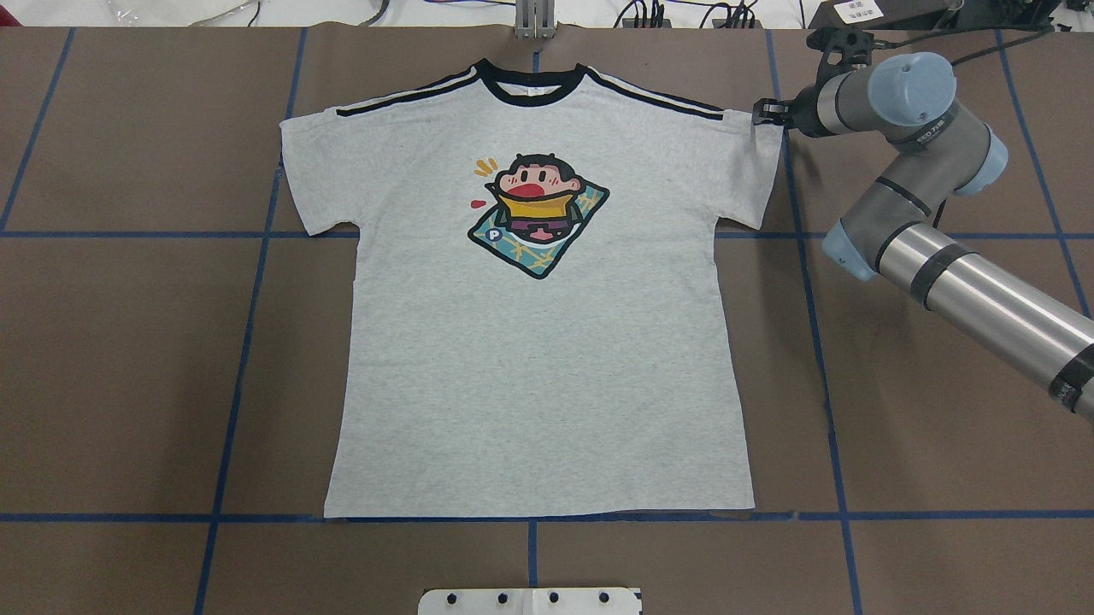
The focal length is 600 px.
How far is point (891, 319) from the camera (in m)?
0.856
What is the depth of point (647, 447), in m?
0.774
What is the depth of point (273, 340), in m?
0.829
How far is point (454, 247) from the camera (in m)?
0.886
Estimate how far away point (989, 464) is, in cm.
79.0
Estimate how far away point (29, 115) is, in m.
0.959
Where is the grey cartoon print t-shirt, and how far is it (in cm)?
(538, 323), 84.5 cm
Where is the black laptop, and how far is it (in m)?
(826, 14), 1.127 m
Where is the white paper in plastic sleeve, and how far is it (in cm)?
(134, 13), 116.2 cm
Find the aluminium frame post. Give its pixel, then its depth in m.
(533, 19), 0.997 m
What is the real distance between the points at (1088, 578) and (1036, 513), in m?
0.087
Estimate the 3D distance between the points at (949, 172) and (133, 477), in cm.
106.4
